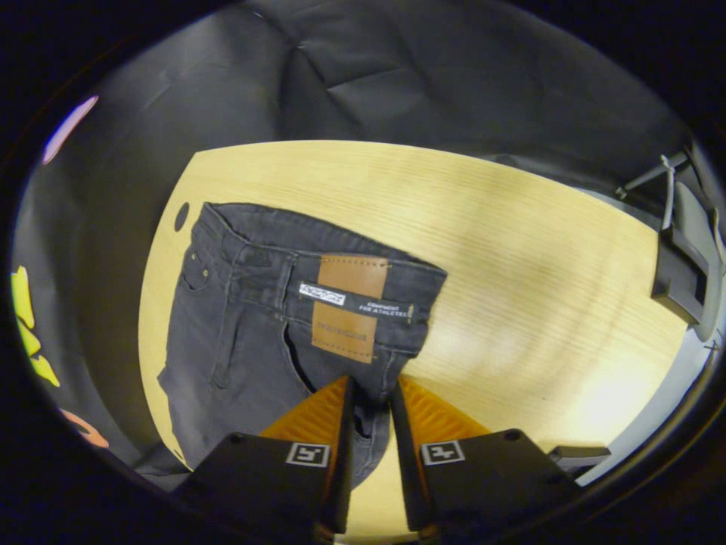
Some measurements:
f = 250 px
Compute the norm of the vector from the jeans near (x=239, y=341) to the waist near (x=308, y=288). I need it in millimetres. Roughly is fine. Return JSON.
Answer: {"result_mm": 97}
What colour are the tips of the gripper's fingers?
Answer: Orange.
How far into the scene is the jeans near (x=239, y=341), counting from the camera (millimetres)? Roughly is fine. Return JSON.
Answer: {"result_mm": 190}
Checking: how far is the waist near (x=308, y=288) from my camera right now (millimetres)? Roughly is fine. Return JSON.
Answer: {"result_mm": 163}
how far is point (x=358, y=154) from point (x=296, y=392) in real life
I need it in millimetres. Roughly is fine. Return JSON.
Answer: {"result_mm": 217}
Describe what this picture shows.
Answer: A gripper with two fingers reaches over a pair of dark jeans with a brown patch at the waistband, lying on a light wooden table with dark sheeting behind it.
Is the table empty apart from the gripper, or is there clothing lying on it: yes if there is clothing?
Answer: Yes, there is clothing lying on the table.
